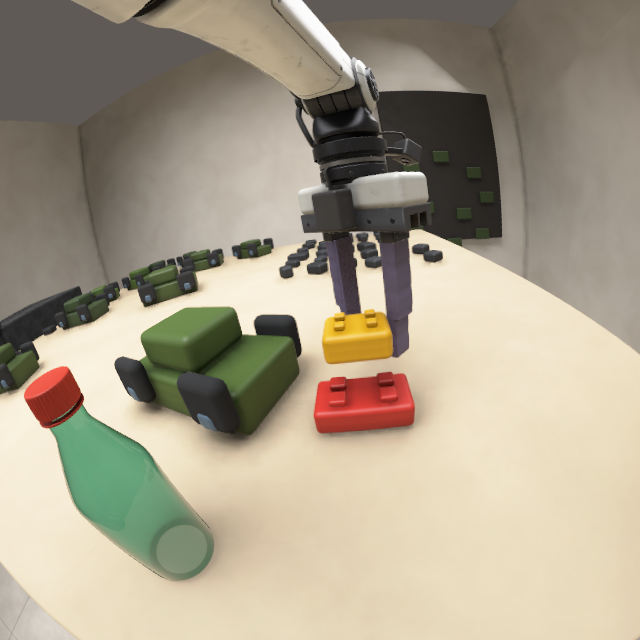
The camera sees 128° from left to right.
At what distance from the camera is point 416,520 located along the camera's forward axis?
17.0 cm

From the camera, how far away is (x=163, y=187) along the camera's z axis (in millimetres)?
2143

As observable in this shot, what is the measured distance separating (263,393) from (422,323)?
0.980 feet

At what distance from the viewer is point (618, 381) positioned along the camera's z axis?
0.216 m

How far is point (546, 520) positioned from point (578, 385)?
0.639 feet

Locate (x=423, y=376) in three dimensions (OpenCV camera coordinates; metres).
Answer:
(0.129, 0.070, 0.336)

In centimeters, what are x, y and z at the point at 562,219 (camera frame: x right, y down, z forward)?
(178.3, -73.9, 148.3)

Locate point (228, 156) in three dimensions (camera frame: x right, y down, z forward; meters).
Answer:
(-0.756, -1.350, 2.020)

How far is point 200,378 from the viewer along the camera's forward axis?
25.2 centimetres

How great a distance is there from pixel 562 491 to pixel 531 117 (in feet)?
8.602

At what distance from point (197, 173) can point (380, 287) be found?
2.193 m

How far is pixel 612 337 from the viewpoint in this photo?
29.3cm

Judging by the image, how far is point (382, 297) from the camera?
2.015 feet

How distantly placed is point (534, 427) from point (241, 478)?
29.0 centimetres

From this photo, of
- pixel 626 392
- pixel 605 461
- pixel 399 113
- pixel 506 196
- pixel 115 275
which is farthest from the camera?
pixel 115 275

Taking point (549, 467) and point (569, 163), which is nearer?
point (549, 467)

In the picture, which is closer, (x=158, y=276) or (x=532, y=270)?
(x=158, y=276)

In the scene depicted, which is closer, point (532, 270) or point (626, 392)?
point (626, 392)

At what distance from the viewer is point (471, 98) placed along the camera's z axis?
157.2 centimetres

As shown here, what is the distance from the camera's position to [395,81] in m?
1.663

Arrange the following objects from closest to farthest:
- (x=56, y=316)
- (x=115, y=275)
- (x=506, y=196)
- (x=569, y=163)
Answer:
(x=56, y=316)
(x=569, y=163)
(x=506, y=196)
(x=115, y=275)

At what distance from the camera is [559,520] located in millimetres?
123

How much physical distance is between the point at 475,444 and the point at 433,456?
43mm
